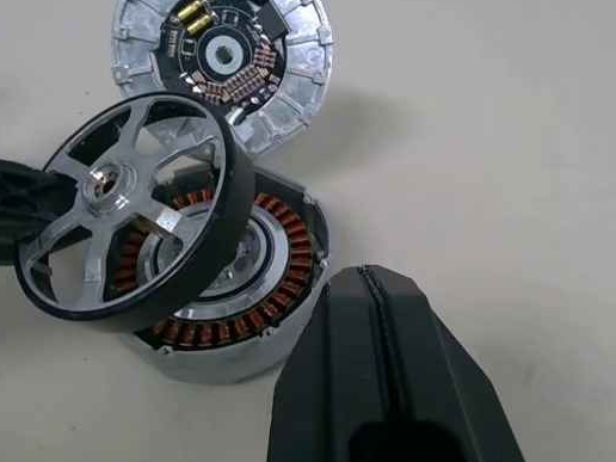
Estimate how far from the lens the spot at pixel <364, 385> is. Report lengths in centimeters. Answer: 6.3
Tell me the distance from the viewpoint to the spot at pixel <228, 7>. Report lengths in centimeters. Answer: 20.1
is the spot at pixel <235, 302> behind the spot at pixel <412, 302> depth-wise
Reply YES or NO. Answer: YES
Estimate how far from the lens the spot at pixel <162, 281> is. Report lengths in centimeters. Answer: 12.7
Which of the spot at pixel <438, 381> and the spot at pixel <85, 155> is at the greater distance from the camera? Answer: spot at pixel <85, 155>
Estimate how far the spot at pixel <162, 281> lies from the spot at pixel <235, 302> in the physical scene. Report lengths in centimeters. Answer: 5.0
Can you estimate how far the spot at pixel <85, 155> is from the spot at pixel <364, 385> (centimeters)? Answer: 14.8
